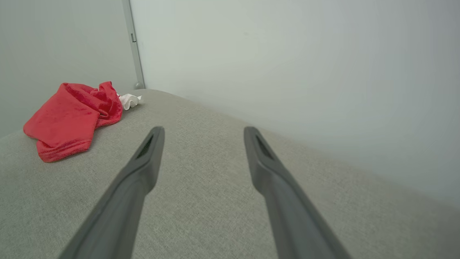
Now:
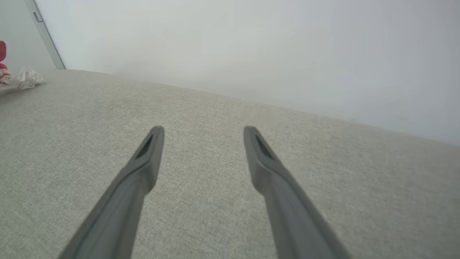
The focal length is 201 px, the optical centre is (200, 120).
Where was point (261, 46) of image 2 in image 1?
[351, 103]
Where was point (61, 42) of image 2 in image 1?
[148, 62]
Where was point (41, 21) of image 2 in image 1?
[135, 41]
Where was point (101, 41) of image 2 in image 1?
[185, 68]
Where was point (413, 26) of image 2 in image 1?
out of view
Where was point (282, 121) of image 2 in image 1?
[382, 195]
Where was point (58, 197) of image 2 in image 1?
[184, 229]
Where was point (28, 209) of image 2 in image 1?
[159, 234]
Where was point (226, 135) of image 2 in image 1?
[328, 200]
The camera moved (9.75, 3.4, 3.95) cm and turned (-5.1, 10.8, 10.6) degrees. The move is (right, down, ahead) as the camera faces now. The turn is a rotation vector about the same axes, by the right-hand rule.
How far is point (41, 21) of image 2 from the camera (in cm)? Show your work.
In image 1: (135, 41)
Lens distortion: too large to triangulate
Estimated depth ~ 75.1 cm
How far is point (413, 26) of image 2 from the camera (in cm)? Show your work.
In image 1: out of view, so can't triangulate
Estimated depth ~ 31.0 cm
